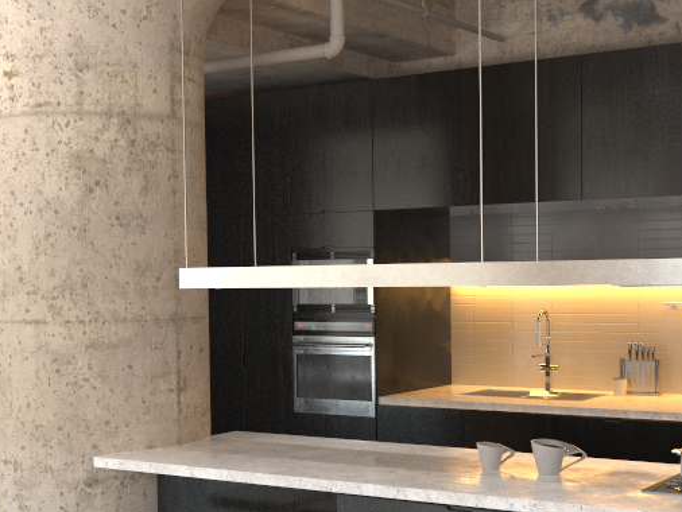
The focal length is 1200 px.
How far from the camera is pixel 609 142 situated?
22.6 feet

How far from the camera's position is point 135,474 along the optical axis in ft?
18.2

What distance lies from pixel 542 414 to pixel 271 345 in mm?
2071

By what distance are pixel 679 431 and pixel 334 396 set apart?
2366mm

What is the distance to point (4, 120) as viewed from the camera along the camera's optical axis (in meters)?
5.63

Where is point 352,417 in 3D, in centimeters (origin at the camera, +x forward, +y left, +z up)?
(788, -8, -107)

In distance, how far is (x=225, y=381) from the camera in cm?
850

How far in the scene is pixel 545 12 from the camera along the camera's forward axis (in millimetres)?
8235

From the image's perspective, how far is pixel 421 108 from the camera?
7.60 metres

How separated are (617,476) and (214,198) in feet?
15.1

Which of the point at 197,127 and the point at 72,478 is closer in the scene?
the point at 72,478

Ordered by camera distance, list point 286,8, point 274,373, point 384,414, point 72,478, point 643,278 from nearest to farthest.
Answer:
point 643,278 < point 72,478 < point 286,8 < point 384,414 < point 274,373

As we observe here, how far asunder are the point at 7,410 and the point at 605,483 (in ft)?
9.26

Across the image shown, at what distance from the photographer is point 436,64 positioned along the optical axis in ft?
28.6

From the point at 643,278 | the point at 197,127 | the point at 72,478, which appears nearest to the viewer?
the point at 643,278

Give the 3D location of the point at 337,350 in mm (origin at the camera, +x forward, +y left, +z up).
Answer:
(7952, 21, -635)

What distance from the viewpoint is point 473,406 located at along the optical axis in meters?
7.40

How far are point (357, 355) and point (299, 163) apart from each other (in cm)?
136

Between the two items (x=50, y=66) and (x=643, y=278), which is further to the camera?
(x=50, y=66)

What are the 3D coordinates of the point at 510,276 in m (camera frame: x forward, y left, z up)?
(4.43, -0.63, -0.08)

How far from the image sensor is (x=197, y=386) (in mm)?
5834

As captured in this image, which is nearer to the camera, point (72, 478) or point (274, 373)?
point (72, 478)

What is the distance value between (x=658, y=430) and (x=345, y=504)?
2765mm
